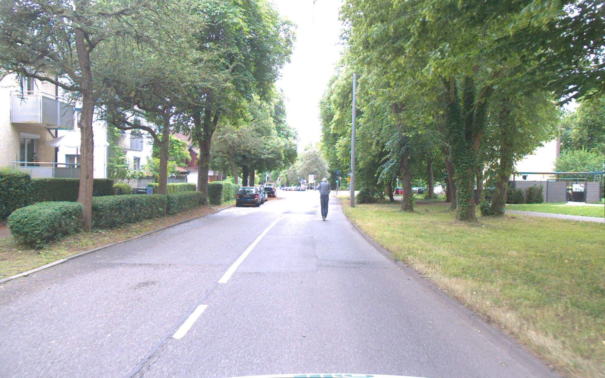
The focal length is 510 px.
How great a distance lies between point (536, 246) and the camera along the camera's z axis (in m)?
13.4

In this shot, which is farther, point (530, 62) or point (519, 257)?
point (519, 257)

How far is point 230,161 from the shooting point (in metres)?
51.4

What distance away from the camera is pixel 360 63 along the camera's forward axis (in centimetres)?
1113

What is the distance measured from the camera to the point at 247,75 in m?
29.5

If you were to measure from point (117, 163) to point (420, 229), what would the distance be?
25.2m

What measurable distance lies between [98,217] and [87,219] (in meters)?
1.04

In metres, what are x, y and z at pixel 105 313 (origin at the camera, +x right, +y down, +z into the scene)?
(-2.42, 1.46, 6.09)

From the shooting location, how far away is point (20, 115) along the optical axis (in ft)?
72.1

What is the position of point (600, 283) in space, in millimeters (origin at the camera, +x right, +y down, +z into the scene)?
(4591, 1460, 7969)

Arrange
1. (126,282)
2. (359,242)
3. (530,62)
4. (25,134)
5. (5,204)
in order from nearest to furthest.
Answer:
(530,62), (126,282), (359,242), (5,204), (25,134)

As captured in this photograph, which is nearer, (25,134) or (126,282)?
(126,282)

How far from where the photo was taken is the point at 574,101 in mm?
6888

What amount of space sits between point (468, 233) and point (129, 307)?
41.3 ft

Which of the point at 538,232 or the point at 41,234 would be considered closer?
the point at 41,234

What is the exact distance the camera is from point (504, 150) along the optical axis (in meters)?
25.4

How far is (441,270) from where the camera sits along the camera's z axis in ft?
29.7

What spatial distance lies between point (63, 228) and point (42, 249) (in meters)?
1.23

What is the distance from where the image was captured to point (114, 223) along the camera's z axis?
1554 cm

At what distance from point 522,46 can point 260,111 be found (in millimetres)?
52422

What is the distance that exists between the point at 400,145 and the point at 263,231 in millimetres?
14831

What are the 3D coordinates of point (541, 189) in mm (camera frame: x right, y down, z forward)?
(21124, 275, 45867)

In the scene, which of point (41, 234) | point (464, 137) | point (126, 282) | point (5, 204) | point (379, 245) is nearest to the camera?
point (126, 282)
